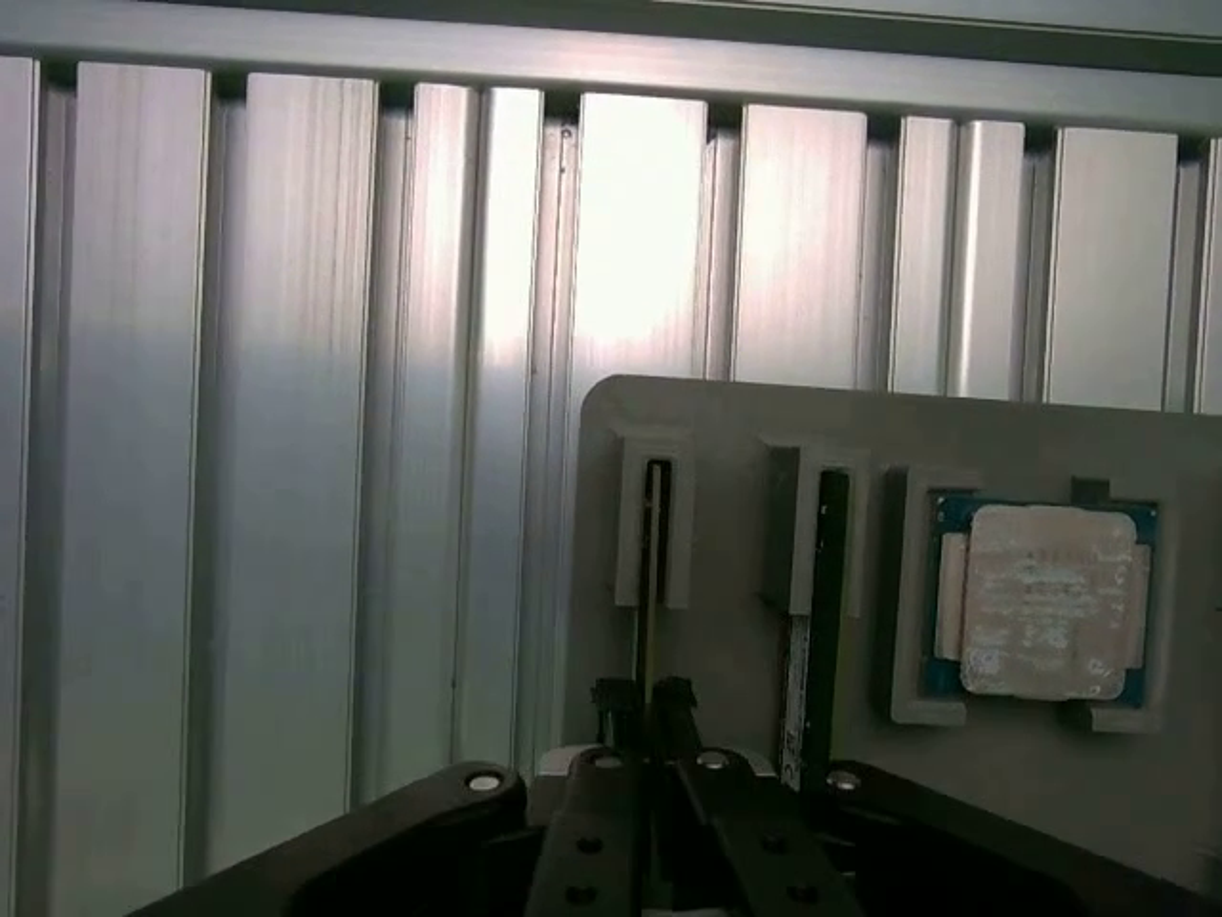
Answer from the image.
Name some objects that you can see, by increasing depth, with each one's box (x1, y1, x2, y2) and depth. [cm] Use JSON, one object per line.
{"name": "computer processor chip", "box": [960, 504, 1136, 701], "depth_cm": 16.5}
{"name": "gray plastic tray", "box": [565, 376, 1222, 890], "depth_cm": 18.0}

